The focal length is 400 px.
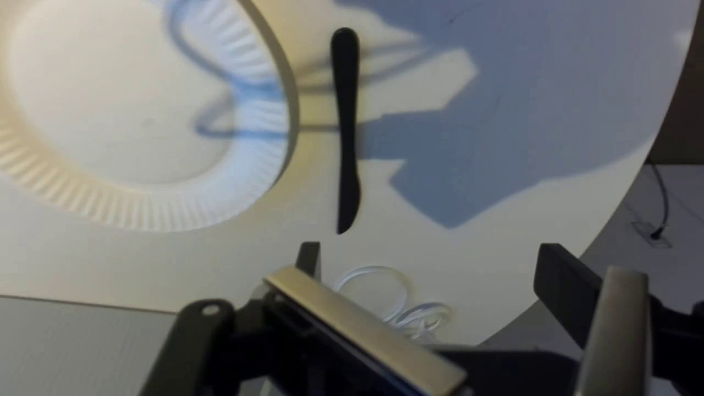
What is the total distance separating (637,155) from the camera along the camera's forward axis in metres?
0.372

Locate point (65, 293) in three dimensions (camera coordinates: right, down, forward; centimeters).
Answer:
(-30.1, 9.8, 42.1)

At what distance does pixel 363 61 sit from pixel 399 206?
0.144m

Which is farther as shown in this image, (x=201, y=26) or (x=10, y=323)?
(x=10, y=323)

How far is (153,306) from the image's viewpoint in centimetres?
45.1

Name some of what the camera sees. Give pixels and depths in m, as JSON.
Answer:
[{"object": "knife", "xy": [346, 132], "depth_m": 0.312}]

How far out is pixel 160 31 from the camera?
9.87 inches

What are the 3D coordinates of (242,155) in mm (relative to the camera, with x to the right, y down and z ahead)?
(-83, -33, 300)

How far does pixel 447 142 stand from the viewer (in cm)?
33.0

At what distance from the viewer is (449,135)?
12.82 inches

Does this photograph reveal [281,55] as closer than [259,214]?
Yes

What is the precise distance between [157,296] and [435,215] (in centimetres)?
31.0

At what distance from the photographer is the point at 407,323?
19.97 inches

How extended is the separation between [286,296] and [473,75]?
241 millimetres

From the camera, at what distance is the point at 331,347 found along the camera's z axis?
87 millimetres

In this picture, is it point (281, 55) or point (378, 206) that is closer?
point (281, 55)

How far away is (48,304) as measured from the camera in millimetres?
420

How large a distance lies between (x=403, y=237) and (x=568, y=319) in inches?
10.43
